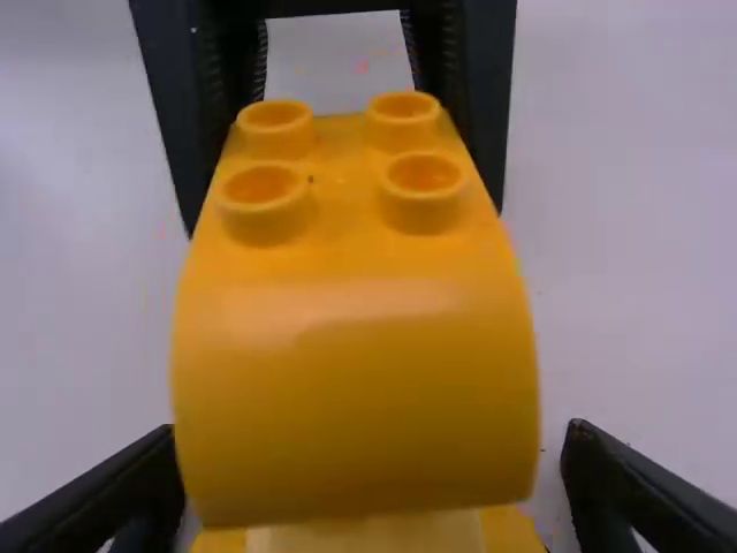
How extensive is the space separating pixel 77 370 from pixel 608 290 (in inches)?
6.11

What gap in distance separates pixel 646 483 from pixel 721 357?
0.083 m

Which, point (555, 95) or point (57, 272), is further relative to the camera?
point (555, 95)

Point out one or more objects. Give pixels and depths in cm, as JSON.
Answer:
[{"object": "block", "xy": [357, 392], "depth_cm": 4.1}]

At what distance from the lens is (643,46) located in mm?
250

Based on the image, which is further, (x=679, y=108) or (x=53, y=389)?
(x=679, y=108)

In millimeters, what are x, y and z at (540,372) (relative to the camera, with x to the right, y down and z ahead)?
(46, 25, 122)

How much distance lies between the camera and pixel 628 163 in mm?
181

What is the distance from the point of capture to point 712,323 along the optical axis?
0.434 feet

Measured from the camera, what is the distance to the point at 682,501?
0.199 feet

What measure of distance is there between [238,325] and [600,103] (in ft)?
0.743

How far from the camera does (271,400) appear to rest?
0.133 feet

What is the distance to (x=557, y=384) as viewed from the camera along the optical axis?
119mm

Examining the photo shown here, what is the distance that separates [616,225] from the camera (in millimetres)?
158

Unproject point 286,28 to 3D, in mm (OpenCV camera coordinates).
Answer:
(-48, -145, 257)

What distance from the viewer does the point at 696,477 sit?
0.105 m

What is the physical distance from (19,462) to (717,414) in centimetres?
17.2

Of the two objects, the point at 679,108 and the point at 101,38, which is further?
the point at 101,38
